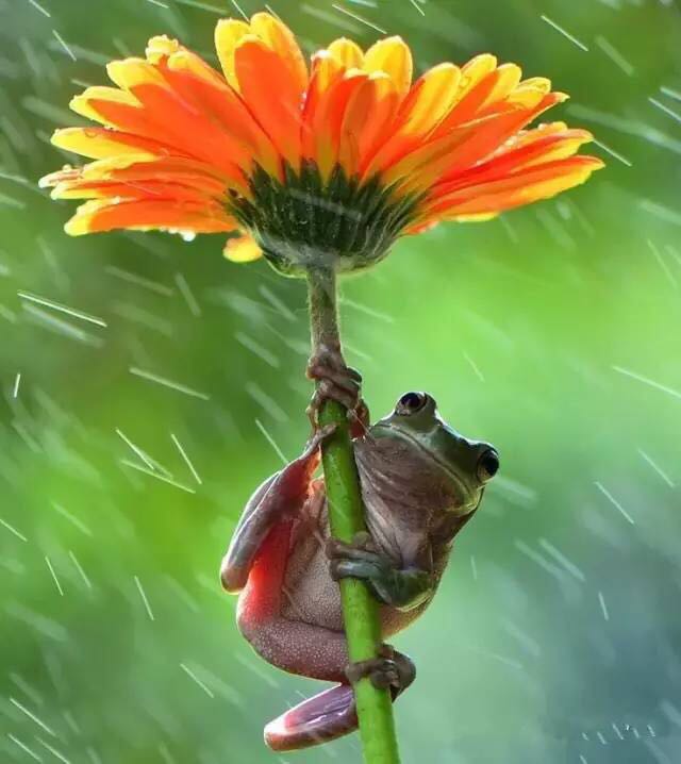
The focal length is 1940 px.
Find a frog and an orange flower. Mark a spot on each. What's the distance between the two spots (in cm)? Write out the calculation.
Frog: pixel (383, 554), depth ≈ 31.4 cm
Orange flower: pixel (310, 145), depth ≈ 32.2 cm
Offset in the image plane ≈ 6.8 cm
Depth offset = 32.2 - 31.4 = 0.8 cm
Total distance = √(offset in the image plane² + depth offset²) = √(6.8² + 0.8²) = 6.8 cm
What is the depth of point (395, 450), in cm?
33.2
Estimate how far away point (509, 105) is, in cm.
31.8
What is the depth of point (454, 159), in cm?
32.9
